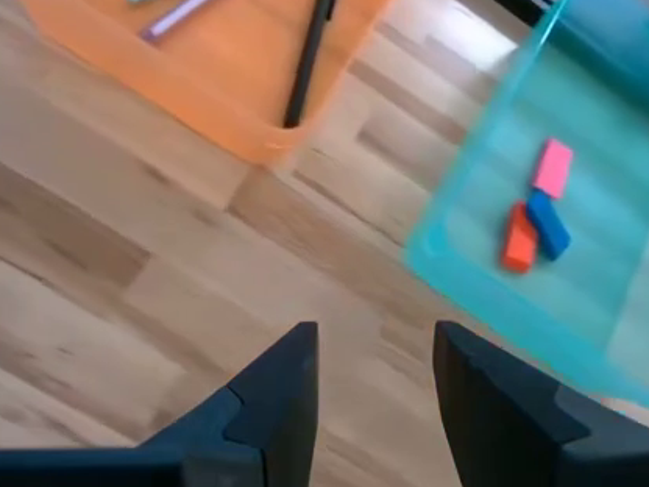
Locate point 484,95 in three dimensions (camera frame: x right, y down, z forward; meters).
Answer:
(0.122, -0.112, 0.384)

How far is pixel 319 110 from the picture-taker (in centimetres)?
33.2

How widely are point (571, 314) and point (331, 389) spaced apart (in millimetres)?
185

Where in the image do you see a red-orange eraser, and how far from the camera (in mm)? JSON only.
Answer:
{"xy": [518, 241], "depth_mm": 348}

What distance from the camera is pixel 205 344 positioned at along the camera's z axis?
28.2 centimetres

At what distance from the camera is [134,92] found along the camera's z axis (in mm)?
310

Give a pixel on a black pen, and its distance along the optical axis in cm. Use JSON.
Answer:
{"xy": [312, 60], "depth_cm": 34.3}

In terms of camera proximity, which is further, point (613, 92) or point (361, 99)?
point (613, 92)

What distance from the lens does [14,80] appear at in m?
0.293

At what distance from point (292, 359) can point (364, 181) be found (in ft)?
0.858

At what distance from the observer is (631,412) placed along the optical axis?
0.347 meters

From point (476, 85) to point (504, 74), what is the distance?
0.098 ft

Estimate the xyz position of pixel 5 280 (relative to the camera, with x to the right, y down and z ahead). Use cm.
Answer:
(-16.5, 1.9, 26.4)

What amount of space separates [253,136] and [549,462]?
24.0 cm

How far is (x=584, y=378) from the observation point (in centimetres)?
31.6

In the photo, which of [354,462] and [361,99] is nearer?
[354,462]

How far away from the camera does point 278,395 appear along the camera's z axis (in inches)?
2.81

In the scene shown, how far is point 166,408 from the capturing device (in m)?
0.268
